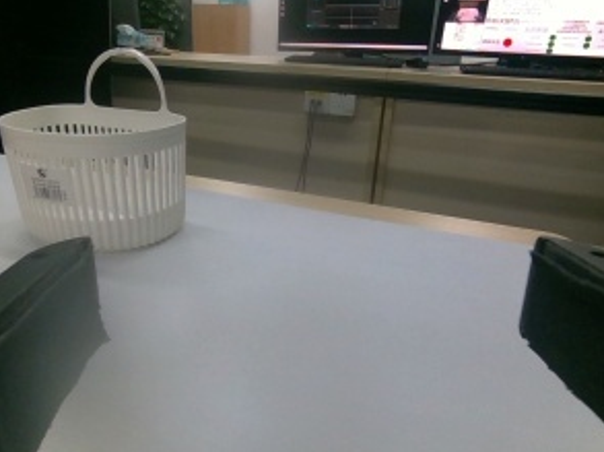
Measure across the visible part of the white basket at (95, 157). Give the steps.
Real size ~ 14.3 cm
Edges: (14, 178), (185, 132)
Size in pixels = sqrt((185 - 14)**2 + (178 - 132)**2) = 177 px
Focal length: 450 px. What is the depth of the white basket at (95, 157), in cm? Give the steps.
Depth = focal length * real size / size in pixels = 450 * 14.3 / 177 = 36.4 cm
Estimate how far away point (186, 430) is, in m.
0.211
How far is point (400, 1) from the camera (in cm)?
165.0
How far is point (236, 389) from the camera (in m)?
0.236
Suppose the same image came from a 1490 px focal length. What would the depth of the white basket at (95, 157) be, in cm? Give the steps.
Depth = focal length * real size / size in pixels = 1490 * 14.3 / 177 = 120.4 cm
